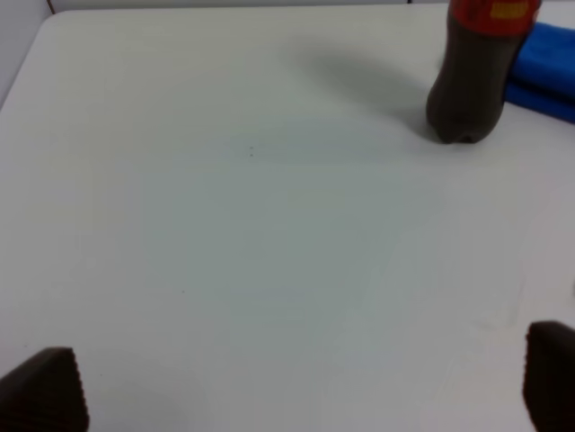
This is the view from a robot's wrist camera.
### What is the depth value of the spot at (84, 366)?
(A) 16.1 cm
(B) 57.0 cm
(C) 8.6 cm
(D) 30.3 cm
(D)

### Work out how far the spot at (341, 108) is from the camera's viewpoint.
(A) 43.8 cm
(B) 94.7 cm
(A)

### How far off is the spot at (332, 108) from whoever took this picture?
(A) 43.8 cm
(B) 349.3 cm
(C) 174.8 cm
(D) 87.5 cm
(A)

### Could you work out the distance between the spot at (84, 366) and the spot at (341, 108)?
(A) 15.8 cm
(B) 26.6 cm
(B)

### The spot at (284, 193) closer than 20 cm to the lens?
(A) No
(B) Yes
(A)

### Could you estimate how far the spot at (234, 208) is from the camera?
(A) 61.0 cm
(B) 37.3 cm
(B)

